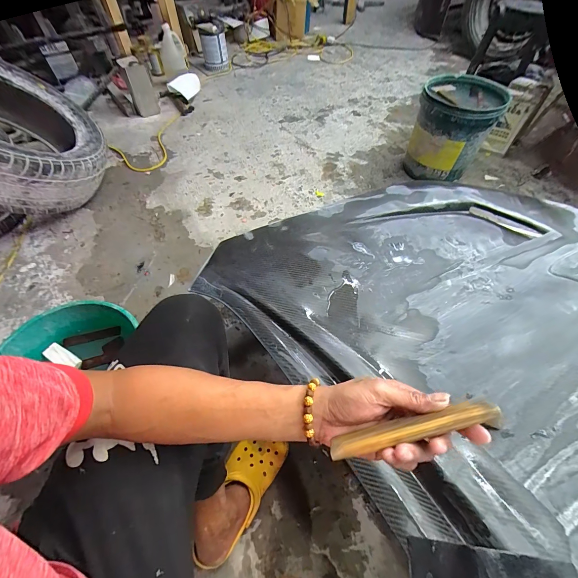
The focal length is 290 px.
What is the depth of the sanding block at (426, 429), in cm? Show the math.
Edges: (330, 447), (500, 409)
True size ≈ 16.2 cm
Size in pixels = sqrt((500 - 330)^2 + (447 - 409)^2) = 174 px
Depth = focal length * true size / size in pixels = 290 * 16.2 / 174 = 27.0 cm
